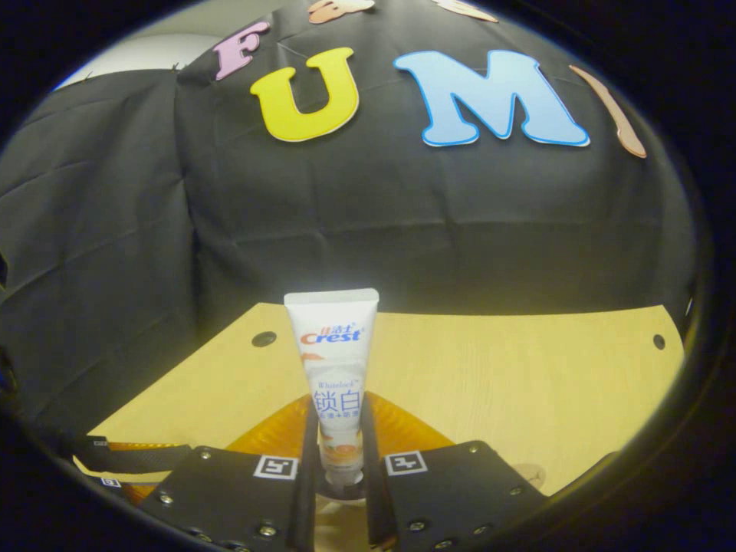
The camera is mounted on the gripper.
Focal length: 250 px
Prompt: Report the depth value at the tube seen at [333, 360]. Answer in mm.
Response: 97 millimeters

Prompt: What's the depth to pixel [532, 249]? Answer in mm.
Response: 415 millimeters

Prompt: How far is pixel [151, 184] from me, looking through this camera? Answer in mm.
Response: 559 millimeters

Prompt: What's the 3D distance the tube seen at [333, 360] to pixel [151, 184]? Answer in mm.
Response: 924 millimeters

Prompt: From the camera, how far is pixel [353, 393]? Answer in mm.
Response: 106 millimeters

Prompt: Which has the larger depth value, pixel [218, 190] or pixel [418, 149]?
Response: Pixel [218, 190]

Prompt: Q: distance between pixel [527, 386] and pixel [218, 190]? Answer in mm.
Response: 925 millimeters

